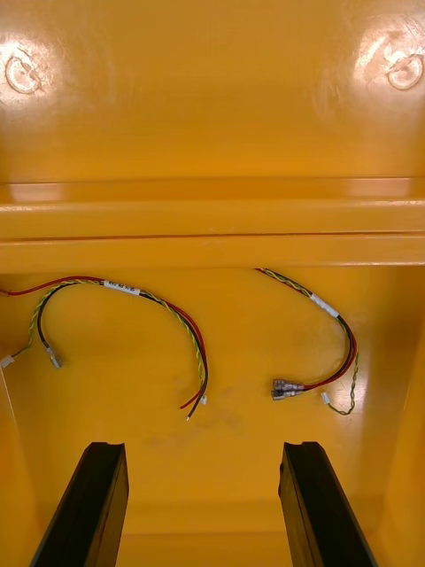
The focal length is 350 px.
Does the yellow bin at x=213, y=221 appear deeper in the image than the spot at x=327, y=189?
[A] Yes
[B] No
B

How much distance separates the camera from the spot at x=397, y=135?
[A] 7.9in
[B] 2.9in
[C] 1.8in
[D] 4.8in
A

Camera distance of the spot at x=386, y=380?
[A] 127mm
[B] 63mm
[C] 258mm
C

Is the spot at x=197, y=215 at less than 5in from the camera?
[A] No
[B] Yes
A

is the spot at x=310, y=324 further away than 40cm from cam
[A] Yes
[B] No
B

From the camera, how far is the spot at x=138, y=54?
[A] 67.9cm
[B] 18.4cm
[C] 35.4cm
B

